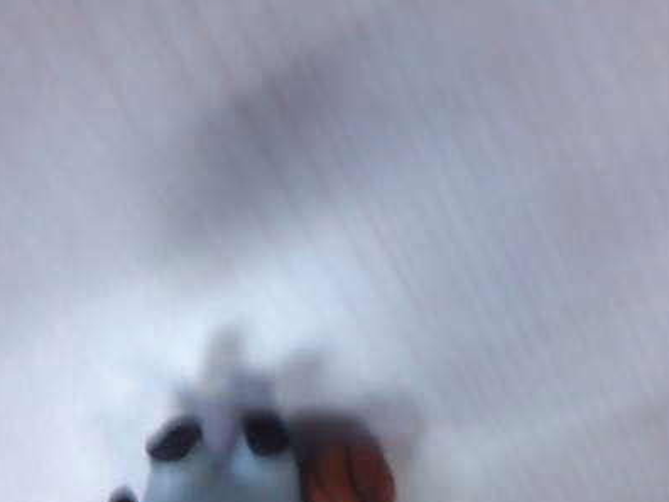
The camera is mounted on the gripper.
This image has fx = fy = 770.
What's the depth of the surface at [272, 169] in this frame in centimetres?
11.4 centimeters
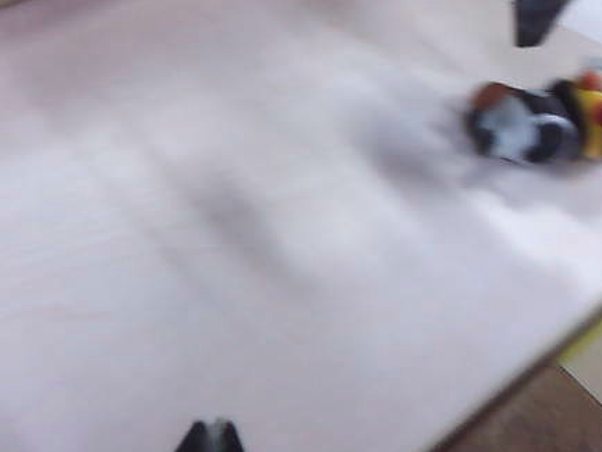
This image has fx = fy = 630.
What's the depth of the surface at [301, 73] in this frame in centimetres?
25.9 centimeters
